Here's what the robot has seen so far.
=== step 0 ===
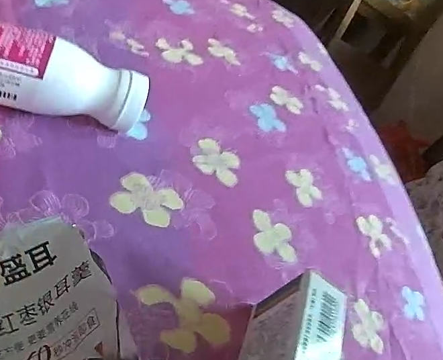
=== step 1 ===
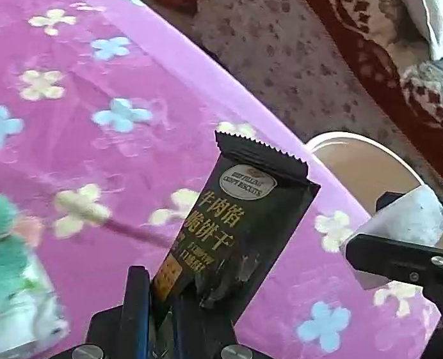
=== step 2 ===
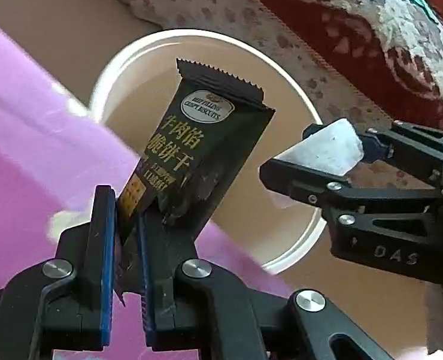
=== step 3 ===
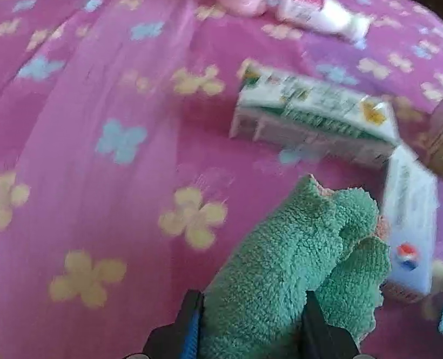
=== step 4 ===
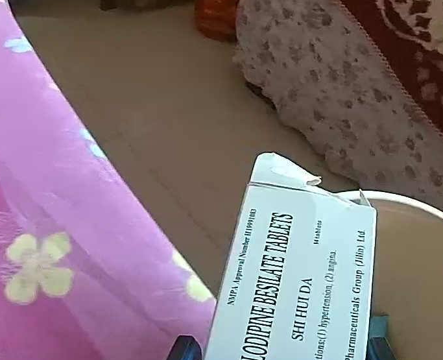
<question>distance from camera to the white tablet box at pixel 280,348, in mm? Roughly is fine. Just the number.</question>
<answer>100</answer>
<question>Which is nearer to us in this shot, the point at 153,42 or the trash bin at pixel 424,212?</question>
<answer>trash bin at pixel 424,212</answer>
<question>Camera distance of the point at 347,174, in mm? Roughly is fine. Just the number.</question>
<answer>803</answer>
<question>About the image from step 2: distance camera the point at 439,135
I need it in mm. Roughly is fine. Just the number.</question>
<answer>226</answer>
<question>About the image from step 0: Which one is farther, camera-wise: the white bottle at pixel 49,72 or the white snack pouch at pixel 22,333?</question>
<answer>white bottle</answer>
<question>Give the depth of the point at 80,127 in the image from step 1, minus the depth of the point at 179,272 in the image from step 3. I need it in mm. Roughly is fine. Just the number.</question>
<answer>99</answer>
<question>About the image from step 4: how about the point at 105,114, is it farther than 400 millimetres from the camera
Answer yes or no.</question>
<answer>Yes.</answer>
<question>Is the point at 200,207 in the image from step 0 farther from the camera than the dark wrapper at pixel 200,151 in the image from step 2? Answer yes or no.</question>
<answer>Yes.</answer>
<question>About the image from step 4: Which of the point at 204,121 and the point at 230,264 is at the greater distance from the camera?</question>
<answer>point at 204,121</answer>
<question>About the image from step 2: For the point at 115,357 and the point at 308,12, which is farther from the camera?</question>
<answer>point at 308,12</answer>
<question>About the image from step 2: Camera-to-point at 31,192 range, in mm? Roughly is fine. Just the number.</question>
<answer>166</answer>
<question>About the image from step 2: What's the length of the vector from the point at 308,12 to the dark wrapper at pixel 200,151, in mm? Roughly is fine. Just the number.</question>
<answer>536</answer>
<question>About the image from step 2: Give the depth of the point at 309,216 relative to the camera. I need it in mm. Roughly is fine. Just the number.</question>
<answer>380</answer>
